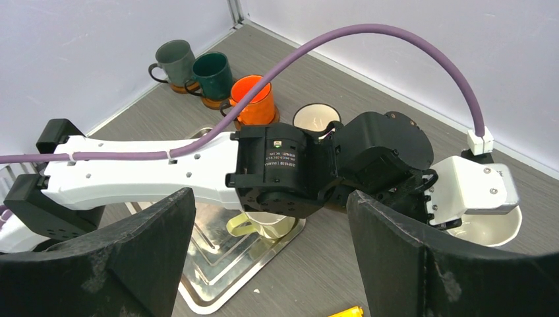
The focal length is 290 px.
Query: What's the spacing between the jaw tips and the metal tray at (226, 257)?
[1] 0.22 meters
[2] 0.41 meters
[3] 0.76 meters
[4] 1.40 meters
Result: 2
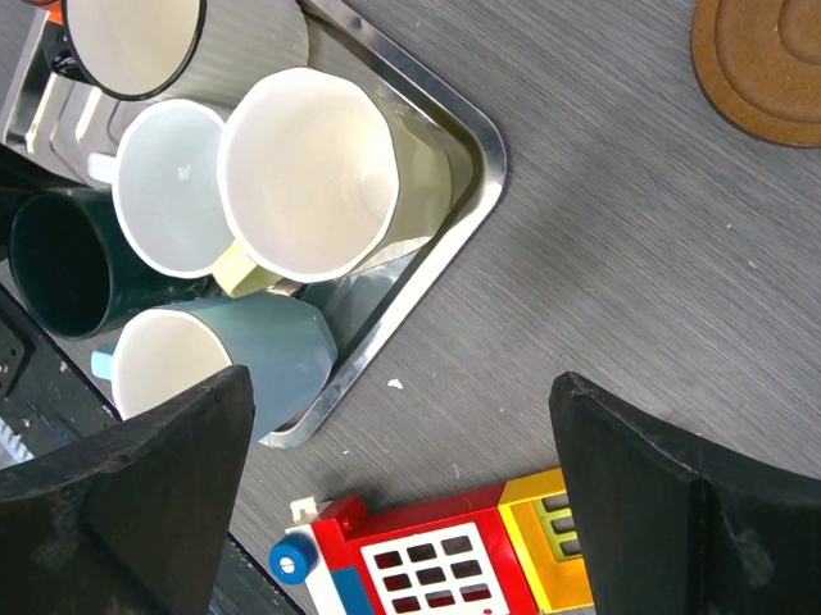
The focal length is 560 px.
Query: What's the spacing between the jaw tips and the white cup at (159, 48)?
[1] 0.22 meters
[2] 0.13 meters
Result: 1
